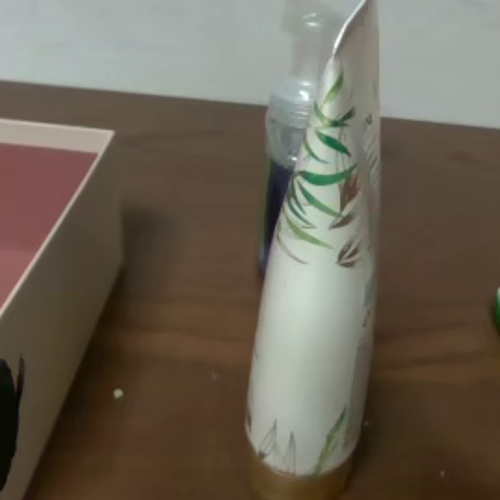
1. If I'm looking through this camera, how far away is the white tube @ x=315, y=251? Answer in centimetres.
~20.1 centimetres
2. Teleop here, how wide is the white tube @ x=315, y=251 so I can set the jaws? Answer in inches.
~1.4 inches
